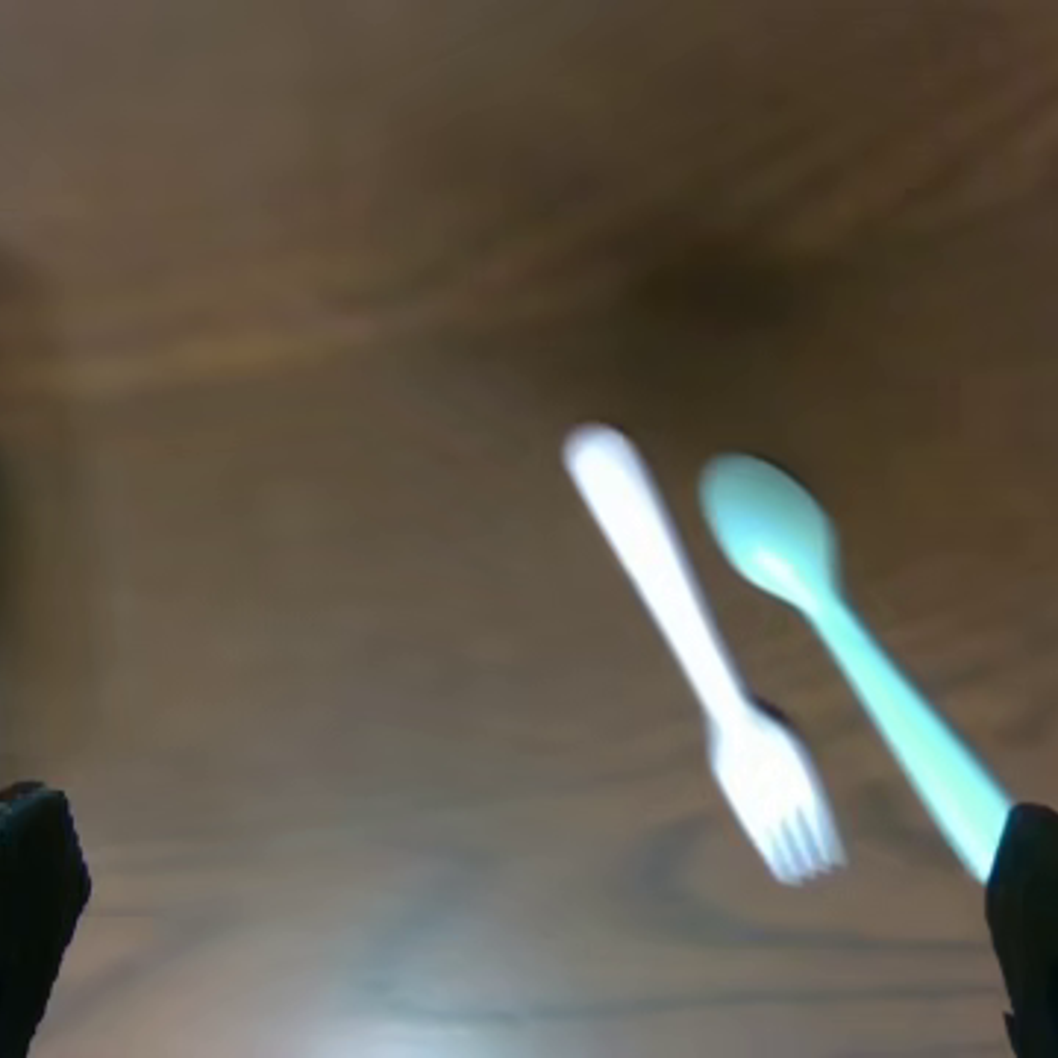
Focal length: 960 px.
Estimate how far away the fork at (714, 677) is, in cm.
31.0
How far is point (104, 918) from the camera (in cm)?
31.4
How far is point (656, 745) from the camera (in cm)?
30.8
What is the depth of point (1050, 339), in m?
0.319
